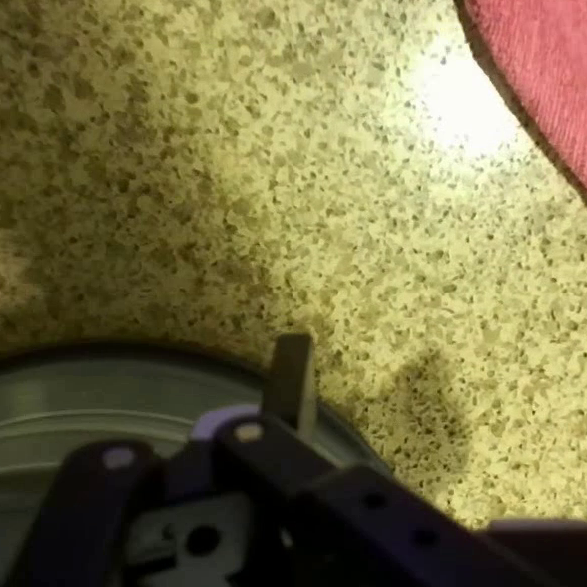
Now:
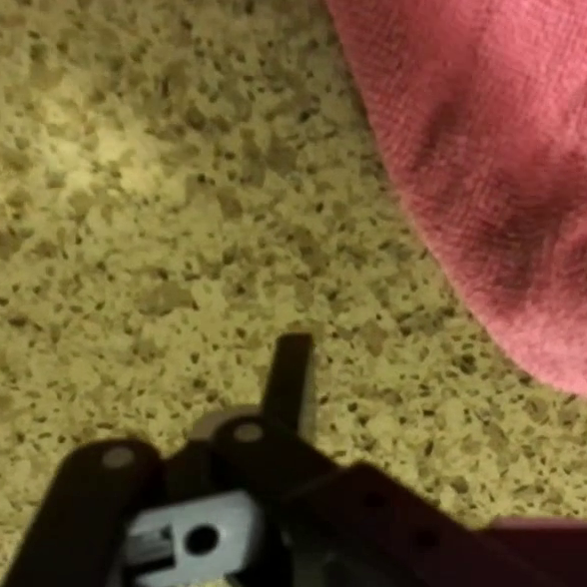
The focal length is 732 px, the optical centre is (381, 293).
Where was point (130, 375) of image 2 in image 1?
[585, 470]
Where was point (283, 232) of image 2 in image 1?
out of view
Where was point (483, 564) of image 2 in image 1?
on the gripper
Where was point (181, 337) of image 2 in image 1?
out of view
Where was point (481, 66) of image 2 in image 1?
out of view
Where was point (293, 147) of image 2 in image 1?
out of view
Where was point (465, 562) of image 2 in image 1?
on the gripper
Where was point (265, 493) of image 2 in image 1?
on the gripper
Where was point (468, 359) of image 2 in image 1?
out of view
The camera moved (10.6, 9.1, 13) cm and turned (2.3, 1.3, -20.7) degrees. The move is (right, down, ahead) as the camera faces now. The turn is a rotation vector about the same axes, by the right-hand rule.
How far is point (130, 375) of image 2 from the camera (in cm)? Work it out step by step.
Match in image 1: (585, 470)
Lens distortion: small
Corrected for the turn = (585, 470) rotated by (-2.3, -1.3, 20.7) degrees = (489, 558)
Disparity in x = 489 - 130 = 359 px
Pixels from centre = 489 - 381 = 108 px
Depth = (focal length * move right - pixels from centre * move ahead) / disparity = (732 * 10.6 - 108 * 13) / 359 = (7759.2 - 1404) / 359 = 6355.2 / 359 = 17.7 cm
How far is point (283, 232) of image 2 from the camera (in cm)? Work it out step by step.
Match in image 1: out of view, so can't triangulate
Depth by eye ~ 17.7 cm
